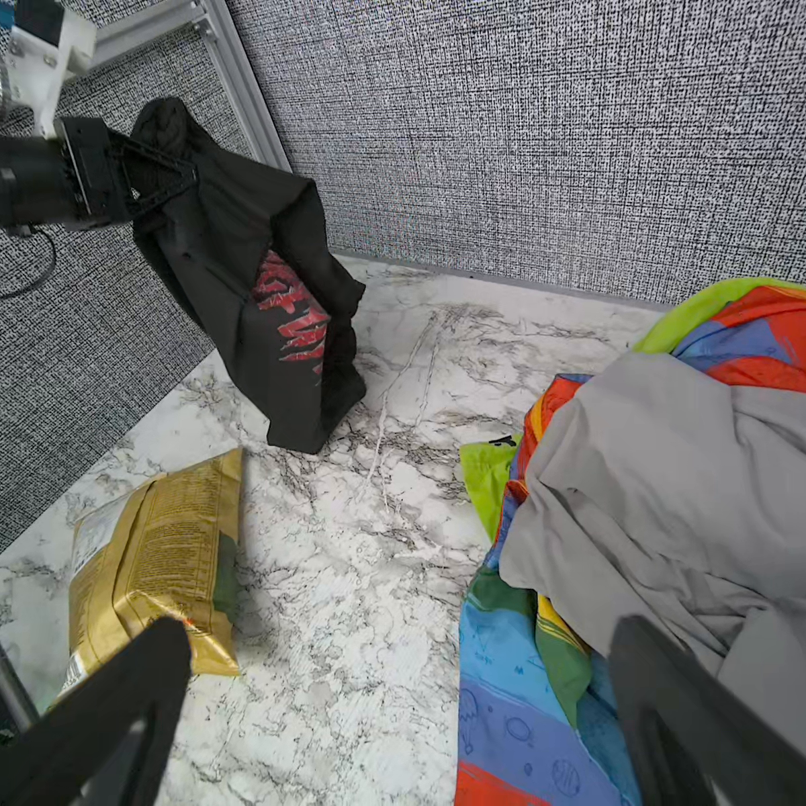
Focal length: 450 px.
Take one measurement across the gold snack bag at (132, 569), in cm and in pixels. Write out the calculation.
Real size ≈ 16.9 cm
Opposite edges: (71, 568), (235, 571)
Apparent size = √((235 − 71)² + (571 − 568)²) = 164 px
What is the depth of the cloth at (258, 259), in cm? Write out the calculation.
Real size ≈ 16.0 cm
Opposite edges: (184, 310), (324, 216)
Apparent size = √((324 − 184)² + (310 − 216)²) = 169 px
Distance = focal length × real size ÷ apparent size = 450 × 16.0 ÷ 169 = 42.6 cm
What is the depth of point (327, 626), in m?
0.423
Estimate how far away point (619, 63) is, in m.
0.472
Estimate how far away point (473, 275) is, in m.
0.737
